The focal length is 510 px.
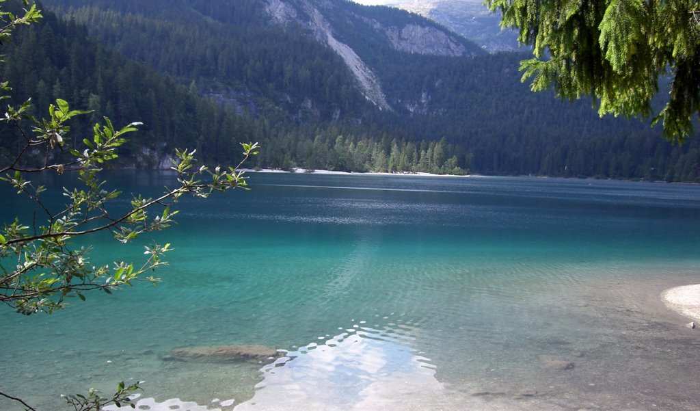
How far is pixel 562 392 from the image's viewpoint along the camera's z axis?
939cm

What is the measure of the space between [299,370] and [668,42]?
8.20 m

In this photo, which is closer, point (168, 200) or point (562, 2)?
point (562, 2)

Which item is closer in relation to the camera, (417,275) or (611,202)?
(417,275)

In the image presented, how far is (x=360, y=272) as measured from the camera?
68.7 ft

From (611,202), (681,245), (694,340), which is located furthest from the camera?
(611,202)

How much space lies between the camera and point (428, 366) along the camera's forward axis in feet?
35.0

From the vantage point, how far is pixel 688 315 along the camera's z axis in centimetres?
1498

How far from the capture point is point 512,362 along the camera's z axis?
1092 centimetres

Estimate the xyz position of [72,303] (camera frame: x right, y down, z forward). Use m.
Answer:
(-7.61, 2.68, 14.12)

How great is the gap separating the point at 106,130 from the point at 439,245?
27.1m

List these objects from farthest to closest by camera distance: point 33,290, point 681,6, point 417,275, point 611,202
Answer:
point 611,202 → point 417,275 → point 681,6 → point 33,290

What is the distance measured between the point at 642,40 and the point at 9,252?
644cm

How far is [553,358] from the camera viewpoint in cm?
1121

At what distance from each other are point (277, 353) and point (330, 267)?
10.7 m

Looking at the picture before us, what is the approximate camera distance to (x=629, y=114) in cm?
794

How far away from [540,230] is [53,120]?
38662 millimetres

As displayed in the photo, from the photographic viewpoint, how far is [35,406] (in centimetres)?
833

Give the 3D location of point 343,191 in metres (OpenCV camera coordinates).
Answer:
(-0.97, -2.14, 76.75)

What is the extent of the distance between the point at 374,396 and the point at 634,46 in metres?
6.78

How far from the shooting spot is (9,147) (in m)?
76.3

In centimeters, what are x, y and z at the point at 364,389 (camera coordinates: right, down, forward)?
(26, 338, 947)

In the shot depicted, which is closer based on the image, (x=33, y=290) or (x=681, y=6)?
(x=33, y=290)
